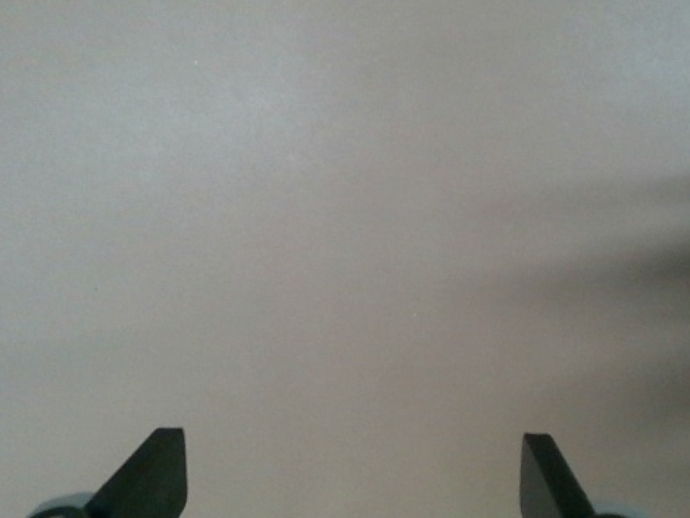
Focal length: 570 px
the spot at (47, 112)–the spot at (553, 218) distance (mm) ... 545
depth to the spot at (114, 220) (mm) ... 637
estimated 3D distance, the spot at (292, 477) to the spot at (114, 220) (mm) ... 351
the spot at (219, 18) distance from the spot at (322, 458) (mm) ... 488
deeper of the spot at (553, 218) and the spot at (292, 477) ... spot at (292, 477)
